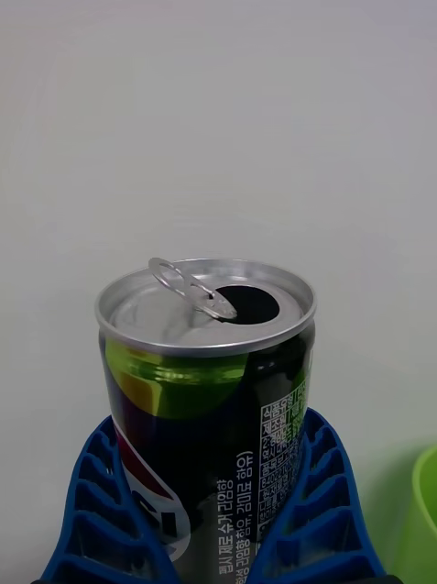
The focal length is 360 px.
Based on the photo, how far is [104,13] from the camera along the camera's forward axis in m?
0.150

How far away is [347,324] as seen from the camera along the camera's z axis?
9.38 inches

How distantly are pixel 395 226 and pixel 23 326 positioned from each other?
0.221 metres

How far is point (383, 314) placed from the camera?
244mm

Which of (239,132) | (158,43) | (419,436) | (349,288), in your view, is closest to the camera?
(158,43)

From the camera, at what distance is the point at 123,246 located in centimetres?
18.1

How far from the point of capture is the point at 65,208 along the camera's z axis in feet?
0.553

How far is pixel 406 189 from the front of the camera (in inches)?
8.55

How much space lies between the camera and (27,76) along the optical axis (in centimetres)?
14.9

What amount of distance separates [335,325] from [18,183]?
0.196m

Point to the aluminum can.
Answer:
(207,402)

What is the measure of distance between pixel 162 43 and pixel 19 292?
13.3 centimetres

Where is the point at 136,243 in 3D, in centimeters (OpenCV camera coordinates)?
(-4.2, -2.5, 18.3)

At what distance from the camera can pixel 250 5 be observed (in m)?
0.164

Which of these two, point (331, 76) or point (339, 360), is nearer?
point (331, 76)

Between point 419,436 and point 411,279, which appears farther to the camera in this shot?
point 419,436

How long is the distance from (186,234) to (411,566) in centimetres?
27.7

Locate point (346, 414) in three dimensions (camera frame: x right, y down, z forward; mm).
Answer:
(96, 92, 267)
